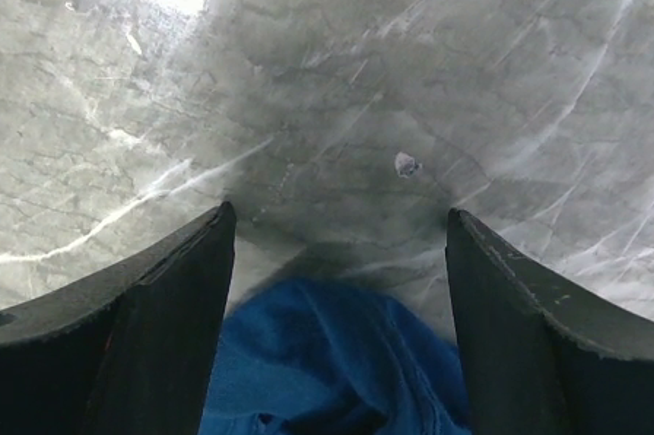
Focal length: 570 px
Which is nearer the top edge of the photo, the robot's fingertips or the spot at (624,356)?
the robot's fingertips
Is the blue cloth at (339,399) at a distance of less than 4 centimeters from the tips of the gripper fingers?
nope
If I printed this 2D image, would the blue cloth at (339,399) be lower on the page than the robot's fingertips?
yep
